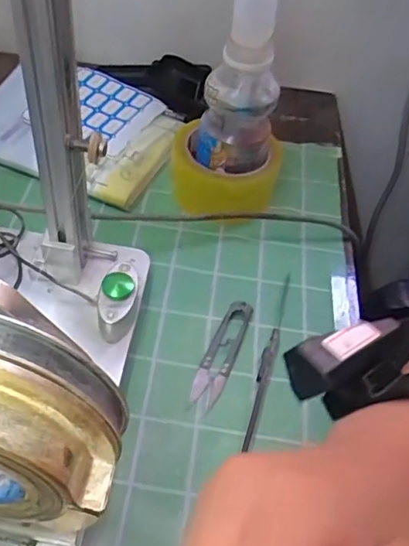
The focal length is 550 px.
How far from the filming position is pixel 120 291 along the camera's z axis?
0.39 metres

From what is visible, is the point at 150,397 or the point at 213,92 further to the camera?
the point at 213,92

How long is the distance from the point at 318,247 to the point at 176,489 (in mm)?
256

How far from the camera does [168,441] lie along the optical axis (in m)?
0.38

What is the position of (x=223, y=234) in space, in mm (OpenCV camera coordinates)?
(17, -35, 507)

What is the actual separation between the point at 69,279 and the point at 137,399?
0.11 meters

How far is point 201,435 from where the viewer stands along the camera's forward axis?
380 mm

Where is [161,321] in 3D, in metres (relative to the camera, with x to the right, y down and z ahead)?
(-0.035, 0.039, 0.442)

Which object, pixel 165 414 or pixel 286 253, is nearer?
pixel 165 414

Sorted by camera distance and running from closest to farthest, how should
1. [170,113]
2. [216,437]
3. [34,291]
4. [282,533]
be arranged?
[282,533]
[216,437]
[34,291]
[170,113]

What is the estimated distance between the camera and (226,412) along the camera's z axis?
392 mm

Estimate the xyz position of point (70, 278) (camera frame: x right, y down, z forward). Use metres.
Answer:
(-0.105, 0.004, 0.425)

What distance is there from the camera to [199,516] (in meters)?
0.20

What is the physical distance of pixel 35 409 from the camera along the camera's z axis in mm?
190

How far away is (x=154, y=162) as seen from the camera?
1.814 feet

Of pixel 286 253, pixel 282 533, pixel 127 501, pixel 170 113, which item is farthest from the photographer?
pixel 170 113

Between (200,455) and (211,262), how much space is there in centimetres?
17.5

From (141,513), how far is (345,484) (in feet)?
0.63

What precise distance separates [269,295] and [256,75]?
17.7 centimetres

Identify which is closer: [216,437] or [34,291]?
[216,437]

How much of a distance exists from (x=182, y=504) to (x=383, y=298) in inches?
11.58

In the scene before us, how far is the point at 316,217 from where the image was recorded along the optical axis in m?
0.53

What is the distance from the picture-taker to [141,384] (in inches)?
15.64
